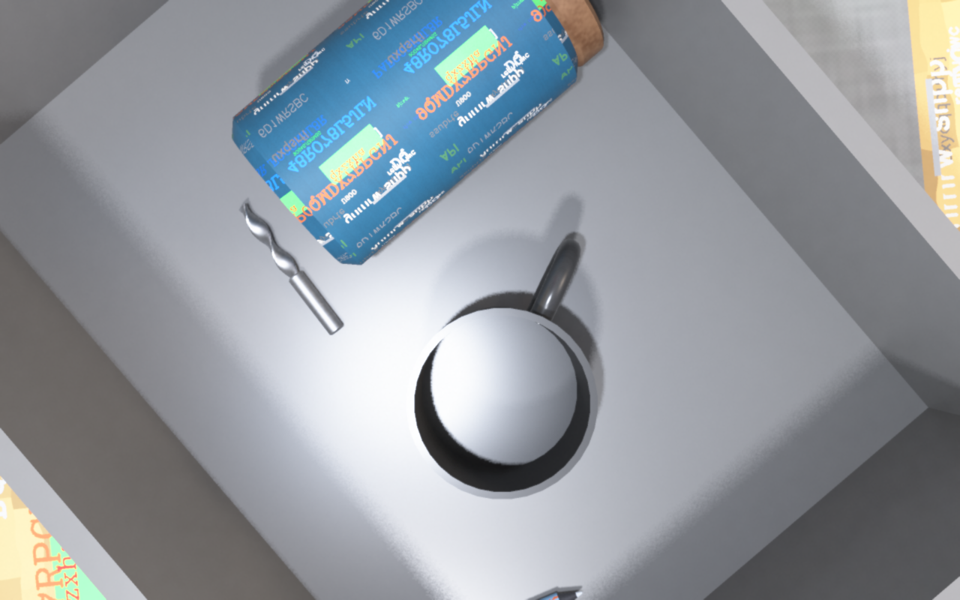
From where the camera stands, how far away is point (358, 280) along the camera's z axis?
58.7 centimetres

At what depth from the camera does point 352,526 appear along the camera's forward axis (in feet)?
1.926

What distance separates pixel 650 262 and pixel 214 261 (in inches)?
8.10

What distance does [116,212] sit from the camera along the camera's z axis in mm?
587

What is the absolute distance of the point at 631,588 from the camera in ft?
1.926

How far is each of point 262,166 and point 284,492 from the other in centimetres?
17.0

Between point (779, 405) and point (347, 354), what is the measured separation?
205 mm

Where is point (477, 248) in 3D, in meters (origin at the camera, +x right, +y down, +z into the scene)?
(-0.001, -0.024, 0.587)

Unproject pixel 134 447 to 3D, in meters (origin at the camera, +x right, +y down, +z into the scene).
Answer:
(-0.146, 0.062, 0.524)

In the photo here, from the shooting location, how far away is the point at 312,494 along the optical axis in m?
0.587

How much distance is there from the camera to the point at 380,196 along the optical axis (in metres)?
0.505

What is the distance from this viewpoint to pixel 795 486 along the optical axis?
58.7cm

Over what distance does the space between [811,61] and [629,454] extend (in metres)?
0.231

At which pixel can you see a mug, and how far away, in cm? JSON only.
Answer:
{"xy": [505, 394], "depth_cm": 58.3}

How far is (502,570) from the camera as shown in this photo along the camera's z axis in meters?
0.587
